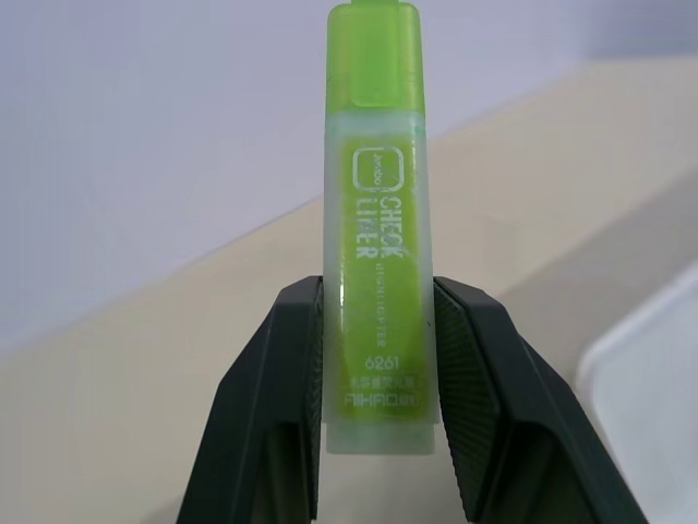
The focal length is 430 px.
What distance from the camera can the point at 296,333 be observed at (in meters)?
0.07

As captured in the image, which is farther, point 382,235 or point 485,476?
point 382,235

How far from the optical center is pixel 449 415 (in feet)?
0.26

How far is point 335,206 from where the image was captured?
0.306ft

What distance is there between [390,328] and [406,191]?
0.096 ft

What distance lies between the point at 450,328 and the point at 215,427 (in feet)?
0.14

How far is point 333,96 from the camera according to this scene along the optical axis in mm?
100

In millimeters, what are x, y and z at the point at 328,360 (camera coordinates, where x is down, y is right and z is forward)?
(20, -4, 87)

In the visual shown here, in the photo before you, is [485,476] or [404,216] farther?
[404,216]

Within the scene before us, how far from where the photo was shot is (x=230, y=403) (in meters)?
0.06

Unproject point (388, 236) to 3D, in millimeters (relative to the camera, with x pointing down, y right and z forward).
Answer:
(-6, 9, 91)

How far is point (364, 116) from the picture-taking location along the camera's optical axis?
0.318ft

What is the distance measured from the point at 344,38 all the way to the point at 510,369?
83 millimetres

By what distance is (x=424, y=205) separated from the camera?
0.09m

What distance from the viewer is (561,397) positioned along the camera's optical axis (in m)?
0.06

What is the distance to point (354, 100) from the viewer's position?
9.8cm

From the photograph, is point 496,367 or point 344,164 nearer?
point 496,367

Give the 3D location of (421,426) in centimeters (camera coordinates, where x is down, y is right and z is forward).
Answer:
(3.2, 1.5, 8.5)

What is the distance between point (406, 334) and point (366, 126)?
1.83 inches
